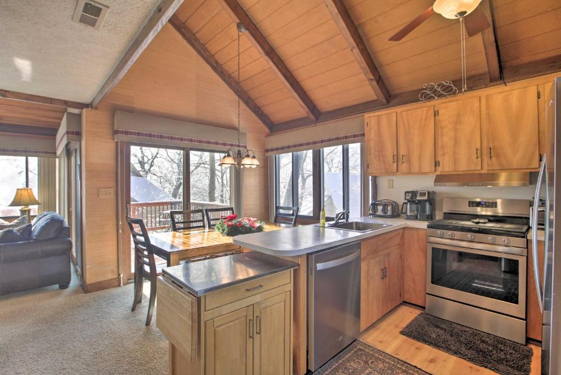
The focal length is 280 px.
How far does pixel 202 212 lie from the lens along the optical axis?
389 cm

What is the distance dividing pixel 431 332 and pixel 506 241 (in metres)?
1.00

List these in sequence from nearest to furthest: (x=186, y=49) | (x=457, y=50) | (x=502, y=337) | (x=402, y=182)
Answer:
(x=502, y=337)
(x=457, y=50)
(x=402, y=182)
(x=186, y=49)

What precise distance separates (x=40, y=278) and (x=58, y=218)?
2.40ft

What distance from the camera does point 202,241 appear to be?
2.80m

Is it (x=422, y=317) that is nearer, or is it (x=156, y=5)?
(x=156, y=5)

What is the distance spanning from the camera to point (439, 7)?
1938mm

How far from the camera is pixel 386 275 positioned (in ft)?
8.80

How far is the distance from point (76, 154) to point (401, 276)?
4567 millimetres

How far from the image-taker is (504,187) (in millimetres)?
2824

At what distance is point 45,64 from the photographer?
243 cm

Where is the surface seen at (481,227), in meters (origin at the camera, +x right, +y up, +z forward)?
(1.79, -0.35, 2.50)

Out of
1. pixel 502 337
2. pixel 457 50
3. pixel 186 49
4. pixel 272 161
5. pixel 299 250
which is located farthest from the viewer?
pixel 272 161

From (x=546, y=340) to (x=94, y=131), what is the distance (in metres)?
4.38

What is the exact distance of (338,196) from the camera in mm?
4340

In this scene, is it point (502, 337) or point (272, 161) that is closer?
point (502, 337)

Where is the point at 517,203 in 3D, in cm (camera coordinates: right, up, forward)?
(228, -16, 269)

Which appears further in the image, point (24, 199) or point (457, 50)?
point (24, 199)

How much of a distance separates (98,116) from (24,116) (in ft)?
7.84

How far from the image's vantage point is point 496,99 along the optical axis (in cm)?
261

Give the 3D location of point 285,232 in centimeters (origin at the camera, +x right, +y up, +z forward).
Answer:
(4, -38, 238)

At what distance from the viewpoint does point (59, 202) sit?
19.4 feet

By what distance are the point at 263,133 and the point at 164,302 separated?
4040 mm
